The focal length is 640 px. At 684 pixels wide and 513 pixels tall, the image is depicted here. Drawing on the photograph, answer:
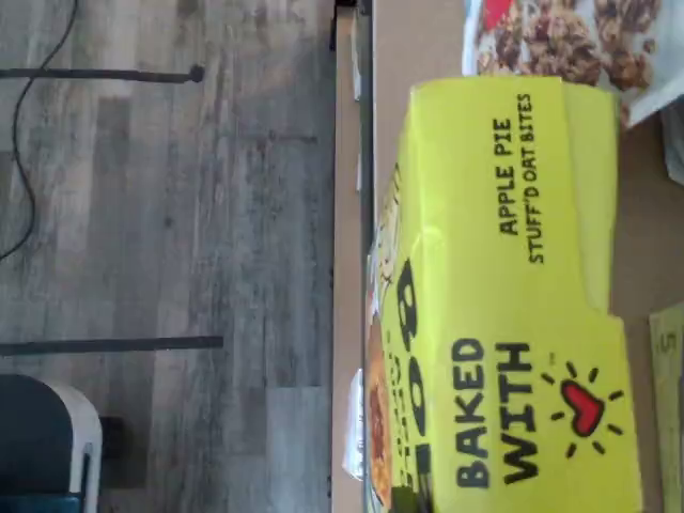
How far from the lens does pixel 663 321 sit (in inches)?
12.01

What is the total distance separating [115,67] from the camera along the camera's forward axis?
112.0cm

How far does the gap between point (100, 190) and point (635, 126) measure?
91.5 centimetres

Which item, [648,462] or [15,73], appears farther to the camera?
[15,73]

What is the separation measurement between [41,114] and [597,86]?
42.00 inches

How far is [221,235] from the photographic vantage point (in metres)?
1.051

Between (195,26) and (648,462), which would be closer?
(648,462)

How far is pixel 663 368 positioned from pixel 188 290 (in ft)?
2.706

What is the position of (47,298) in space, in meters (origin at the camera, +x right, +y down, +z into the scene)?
(-0.472, 0.047, 1.008)

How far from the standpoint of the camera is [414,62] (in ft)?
1.092

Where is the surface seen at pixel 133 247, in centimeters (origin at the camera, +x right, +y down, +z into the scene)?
(-35.0, -3.3, 103.7)

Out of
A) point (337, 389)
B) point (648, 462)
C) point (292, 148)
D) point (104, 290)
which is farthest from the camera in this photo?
point (292, 148)

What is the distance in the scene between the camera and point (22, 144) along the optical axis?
3.523 ft

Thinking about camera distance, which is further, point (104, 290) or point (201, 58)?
point (201, 58)

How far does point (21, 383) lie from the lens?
655mm

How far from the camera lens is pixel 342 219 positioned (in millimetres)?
997

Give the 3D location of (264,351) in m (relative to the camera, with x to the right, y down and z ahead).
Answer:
(-0.135, 0.129, 1.006)

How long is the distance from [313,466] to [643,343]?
2.364 feet

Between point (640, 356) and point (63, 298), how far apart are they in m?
0.906

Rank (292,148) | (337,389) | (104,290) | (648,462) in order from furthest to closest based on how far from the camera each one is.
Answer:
(292,148) > (104,290) > (337,389) > (648,462)

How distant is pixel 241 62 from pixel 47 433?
0.726m

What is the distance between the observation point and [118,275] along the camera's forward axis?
1024mm

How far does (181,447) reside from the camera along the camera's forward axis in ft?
3.153
